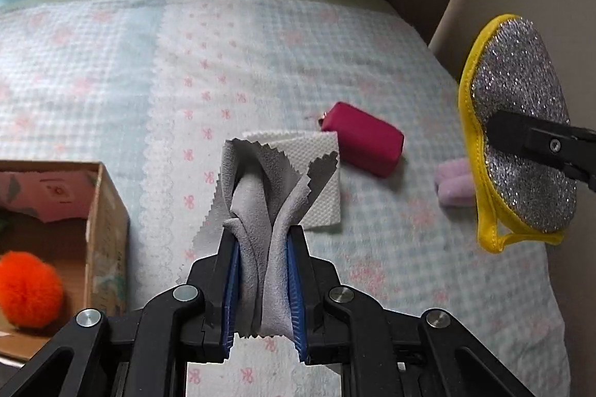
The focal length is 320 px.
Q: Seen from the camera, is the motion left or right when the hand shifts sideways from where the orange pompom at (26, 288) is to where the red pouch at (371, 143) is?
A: Right.
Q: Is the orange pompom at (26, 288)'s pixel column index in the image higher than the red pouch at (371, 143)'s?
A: No.
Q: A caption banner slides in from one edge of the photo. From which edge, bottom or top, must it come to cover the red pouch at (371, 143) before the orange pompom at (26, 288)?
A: Top.
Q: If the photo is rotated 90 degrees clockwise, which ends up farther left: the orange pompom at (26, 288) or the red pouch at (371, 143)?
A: The orange pompom.
